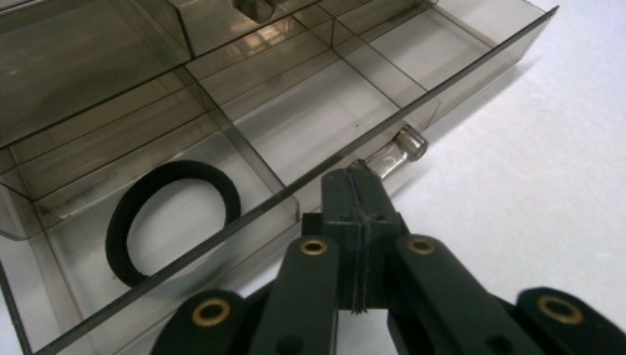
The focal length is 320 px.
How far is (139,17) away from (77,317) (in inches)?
3.73

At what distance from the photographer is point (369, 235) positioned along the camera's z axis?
7.1 cm

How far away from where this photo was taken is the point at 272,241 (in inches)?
4.10

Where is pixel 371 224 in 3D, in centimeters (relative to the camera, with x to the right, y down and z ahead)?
(1.3, 1.0, 7.1)

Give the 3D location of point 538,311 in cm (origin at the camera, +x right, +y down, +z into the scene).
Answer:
(3.6, 2.1, 5.1)

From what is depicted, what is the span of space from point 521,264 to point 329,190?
8.5 cm

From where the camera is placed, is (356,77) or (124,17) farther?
(356,77)

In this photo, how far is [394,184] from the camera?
0.133 meters

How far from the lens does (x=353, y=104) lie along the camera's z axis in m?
0.153

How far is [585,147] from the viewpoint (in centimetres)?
14.7

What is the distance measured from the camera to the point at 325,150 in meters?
0.139

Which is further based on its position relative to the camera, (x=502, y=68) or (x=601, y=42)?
(x=601, y=42)

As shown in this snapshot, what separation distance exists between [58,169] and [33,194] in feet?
0.039

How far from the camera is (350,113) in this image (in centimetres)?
15.0

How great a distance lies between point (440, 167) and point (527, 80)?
81 millimetres

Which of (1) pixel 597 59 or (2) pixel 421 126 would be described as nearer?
(2) pixel 421 126

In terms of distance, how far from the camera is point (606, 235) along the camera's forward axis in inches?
4.93
